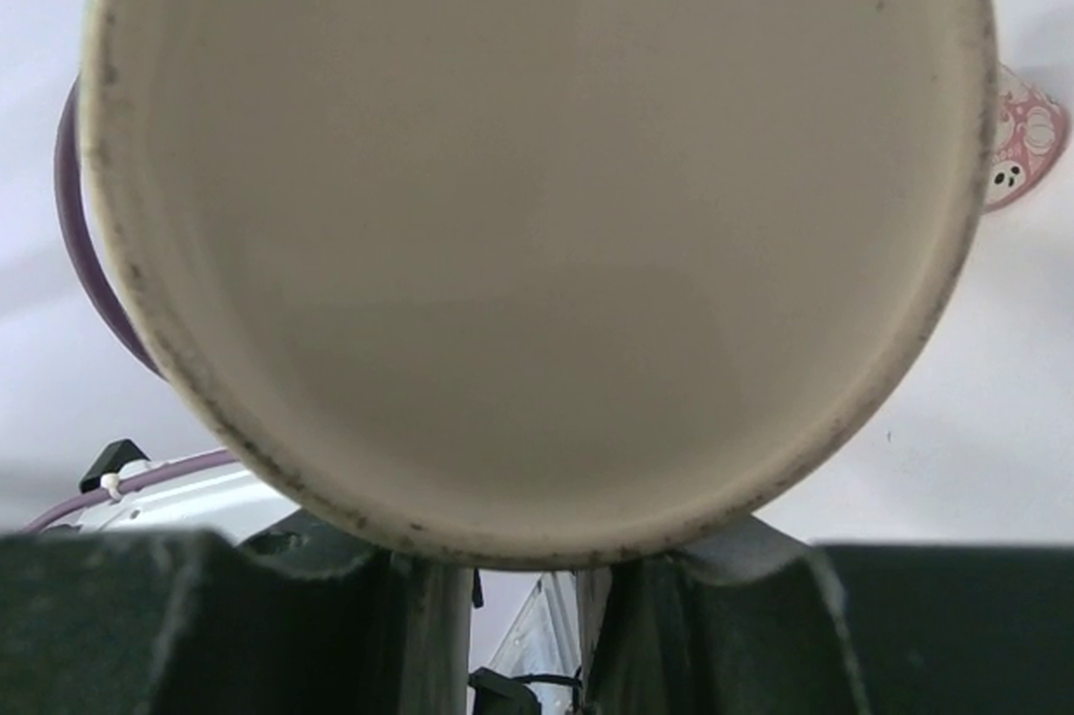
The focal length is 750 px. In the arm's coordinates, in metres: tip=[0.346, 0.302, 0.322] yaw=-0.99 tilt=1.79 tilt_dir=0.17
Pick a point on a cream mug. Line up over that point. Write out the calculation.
Cream mug: pixel (537, 143)
Going straight down, the gripper lands: right of the picture
Error right in the picture ≈ 0.053 m, after correcting for the viewing angle (in raw pixels, the point is left of the landing spot)
Error up in the picture ≈ -0.048 m
Picture right, in the arm's axes = (cos(yaw), sin(yaw)) = (cos(-0.99), sin(-0.99)) = (0.549, -0.836)
Picture up, in the arm's axes = (-sin(yaw), cos(yaw)) = (0.836, 0.549)
Move = error right · picture right + error up · picture up = 0.053 · (0.549, -0.836) + (-0.048) · (0.836, 0.549) = (-0.011, -0.071) m
New position = tip + move = (0.346, 0.302) + (-0.011, -0.071) = (0.335, 0.231) m
Length of the move = √((-0.011)² + (-0.071)²) = 0.072 m
Lined up already (within 0.02 m)? 0.072 ≥ 0.02, so no
